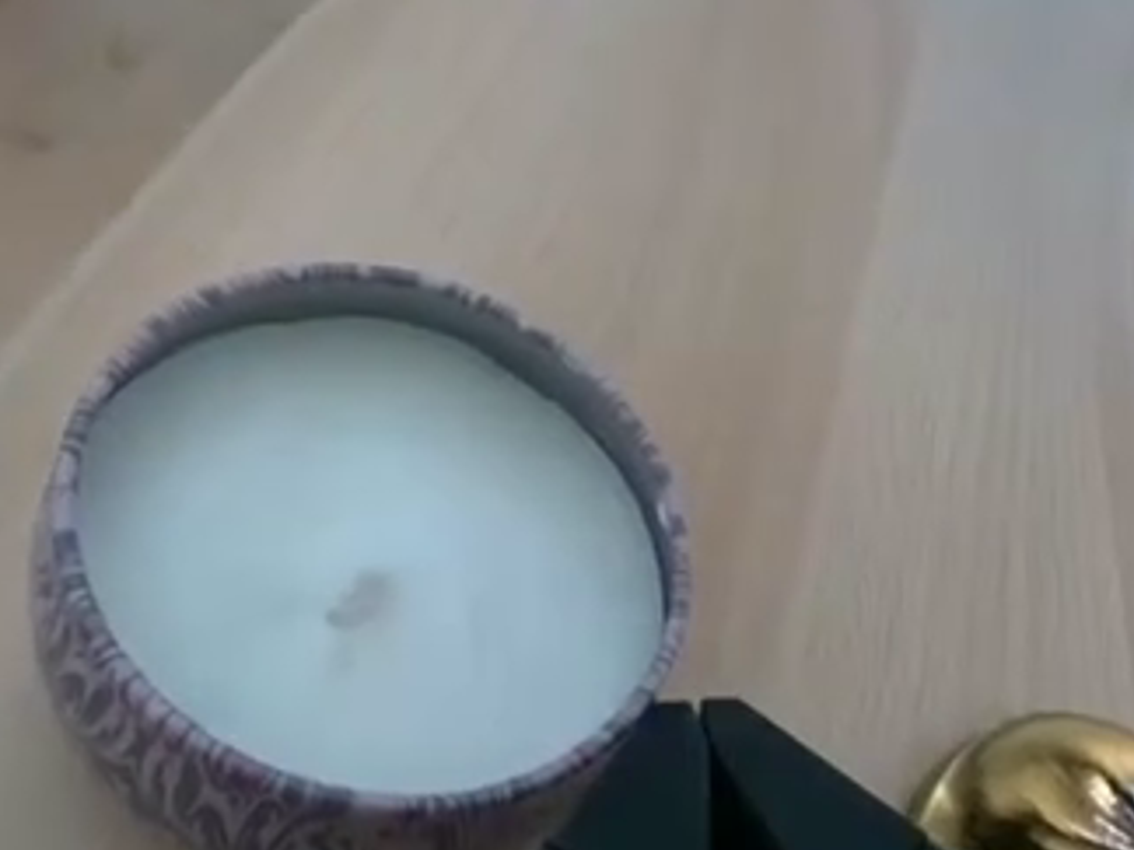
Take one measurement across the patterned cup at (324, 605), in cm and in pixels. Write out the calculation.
Actual size ~ 6.2 cm
Opposite edges: (165, 824), (527, 326)
Size in the image = sqrt((527 - 165)**2 + (824 - 326)**2) = 616 px
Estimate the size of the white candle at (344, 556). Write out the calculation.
Actual size ~ 5.5 cm
Opposite edges: (85, 556), (652, 556)
Size in the image = 652 - 85 = 567 px
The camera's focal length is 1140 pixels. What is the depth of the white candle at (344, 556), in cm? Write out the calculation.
Distance from the camera = focal length * actual size / size in the image = 1140 * 5.5 / 567 = 11.1 cm
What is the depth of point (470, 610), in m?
0.109
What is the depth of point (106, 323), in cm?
14.6
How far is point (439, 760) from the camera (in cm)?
10.1
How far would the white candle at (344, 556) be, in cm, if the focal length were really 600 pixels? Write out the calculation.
Distance from the camera = focal length * actual size / size in the image = 600 * 5.5 / 567 = 5.8 cm
